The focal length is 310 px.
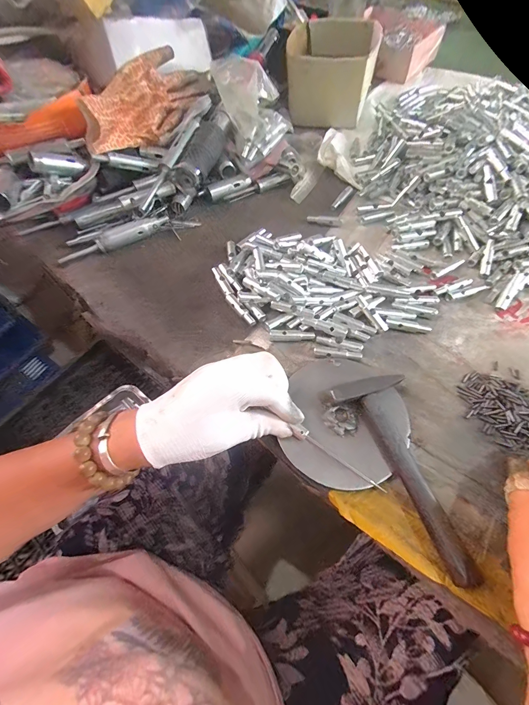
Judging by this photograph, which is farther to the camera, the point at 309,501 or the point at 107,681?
the point at 309,501

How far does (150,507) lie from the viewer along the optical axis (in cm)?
39.2

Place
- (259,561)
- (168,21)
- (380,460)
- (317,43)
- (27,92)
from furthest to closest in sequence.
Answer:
(259,561) → (317,43) → (168,21) → (27,92) → (380,460)

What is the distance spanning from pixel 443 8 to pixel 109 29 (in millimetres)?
922

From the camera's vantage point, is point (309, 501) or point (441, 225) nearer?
point (441, 225)

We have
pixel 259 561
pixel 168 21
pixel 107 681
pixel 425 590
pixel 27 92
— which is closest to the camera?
pixel 107 681

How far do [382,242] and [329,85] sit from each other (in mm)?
319

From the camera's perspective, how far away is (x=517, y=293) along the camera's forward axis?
38.4 centimetres

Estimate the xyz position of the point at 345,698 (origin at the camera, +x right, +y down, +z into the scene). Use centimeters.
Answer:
(7.9, 33.6, 30.2)

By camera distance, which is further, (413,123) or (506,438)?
(413,123)

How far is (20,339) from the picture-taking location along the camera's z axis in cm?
82.3

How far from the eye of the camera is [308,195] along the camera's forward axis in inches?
19.44

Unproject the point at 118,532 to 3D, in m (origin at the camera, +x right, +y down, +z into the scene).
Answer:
(-0.183, 0.226, 0.390)

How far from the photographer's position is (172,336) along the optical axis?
363 millimetres

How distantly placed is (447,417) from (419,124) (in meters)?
0.47

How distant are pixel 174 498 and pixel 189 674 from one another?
0.18m

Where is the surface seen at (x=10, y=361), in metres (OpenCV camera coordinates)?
(-0.673, 0.023, 0.823)

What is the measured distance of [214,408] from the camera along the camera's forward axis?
25.4cm

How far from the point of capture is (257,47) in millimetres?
556

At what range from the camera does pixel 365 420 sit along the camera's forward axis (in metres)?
0.29

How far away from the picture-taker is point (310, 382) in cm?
32.3

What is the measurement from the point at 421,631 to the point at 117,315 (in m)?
0.46

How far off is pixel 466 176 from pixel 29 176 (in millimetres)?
589
